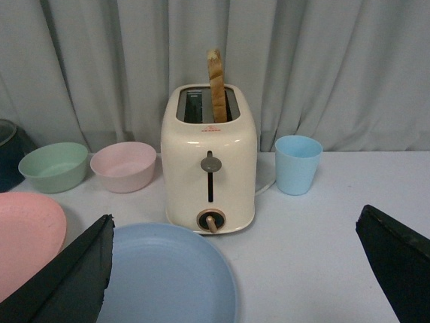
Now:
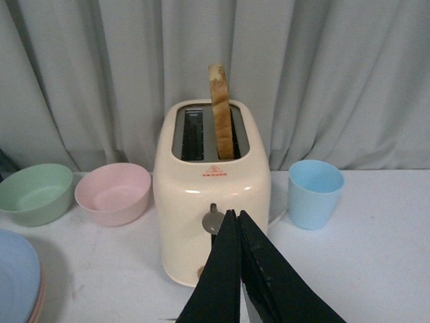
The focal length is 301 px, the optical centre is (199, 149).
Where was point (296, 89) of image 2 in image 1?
[281, 76]
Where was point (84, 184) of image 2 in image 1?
[98, 157]
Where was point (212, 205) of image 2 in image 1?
[208, 152]
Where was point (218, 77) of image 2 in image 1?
[214, 56]
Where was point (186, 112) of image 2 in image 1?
[188, 93]
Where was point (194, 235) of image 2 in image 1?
[193, 181]
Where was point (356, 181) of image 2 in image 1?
[337, 160]
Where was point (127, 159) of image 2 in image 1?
[135, 140]
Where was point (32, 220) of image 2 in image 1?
[53, 187]
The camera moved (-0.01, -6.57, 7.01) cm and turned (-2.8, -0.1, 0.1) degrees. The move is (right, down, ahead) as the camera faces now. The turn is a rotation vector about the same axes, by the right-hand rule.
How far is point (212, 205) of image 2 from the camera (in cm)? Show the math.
In image 1: (208, 152)
Lens distortion: small
Without the rotation = (208, 152) rotated by (2.8, 0.1, -0.1) degrees = (209, 137)
Shift in y = 137 - 205 = -68 px
Pixels from centre = 137 - 149 = -12 px
Depth = (focal length × move down - pixels from centre × move ahead) / shift = (301 × (-6.57) - (-12) × 7.01) / (-68) = (-1977.57 - (-84.12)) / (-68) = -1893.45 / (-68) = 27.8 cm
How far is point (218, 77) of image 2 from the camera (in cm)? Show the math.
In image 1: (214, 56)
Lens distortion: small
Without the rotation = (214, 56) rotated by (2.8, 0.1, -0.1) degrees = (215, 40)
Shift in y = 40 - 77 = -37 px
Pixels from centre = 40 - 149 = -109 px
Depth = (focal length × move down - pixels from centre × move ahead) / shift = (301 × (-6.57) - (-109) × 7.01) / (-37) = (-1977.57 - (-764.09)) / (-37) = -1213.48 / (-37) = 32.8 cm
